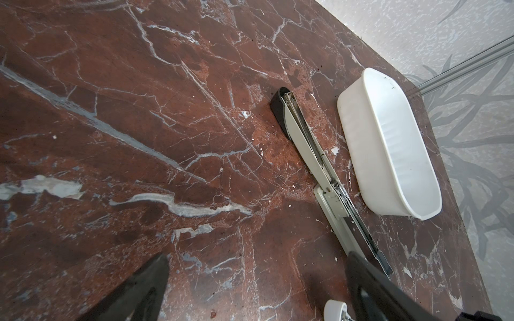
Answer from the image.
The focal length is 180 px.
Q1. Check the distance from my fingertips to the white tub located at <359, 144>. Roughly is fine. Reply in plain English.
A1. Straight-line range from the fingertips to the white tub located at <359, 144>: 11 inches.

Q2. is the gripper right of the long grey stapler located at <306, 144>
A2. no

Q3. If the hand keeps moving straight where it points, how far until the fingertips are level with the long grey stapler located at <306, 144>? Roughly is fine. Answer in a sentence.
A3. Along where the gripper points, the separation between its tips and the long grey stapler located at <306, 144> is 6 inches.

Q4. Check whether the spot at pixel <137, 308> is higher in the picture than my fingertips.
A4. No.

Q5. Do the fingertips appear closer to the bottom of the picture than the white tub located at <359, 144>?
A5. Yes.

